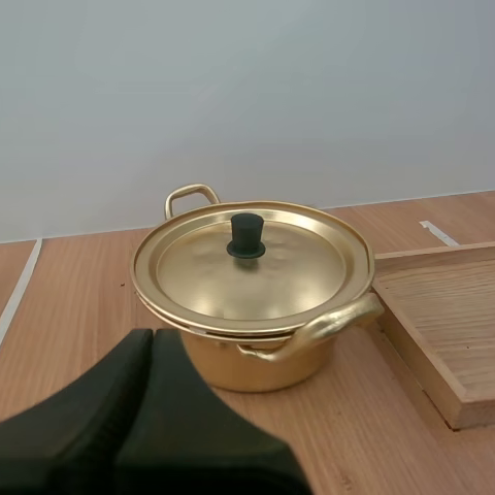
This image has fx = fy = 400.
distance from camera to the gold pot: 25.8 centimeters.
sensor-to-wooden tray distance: 32.6 centimeters.
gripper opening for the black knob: 2.0 centimeters.
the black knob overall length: 3.1 centimeters.
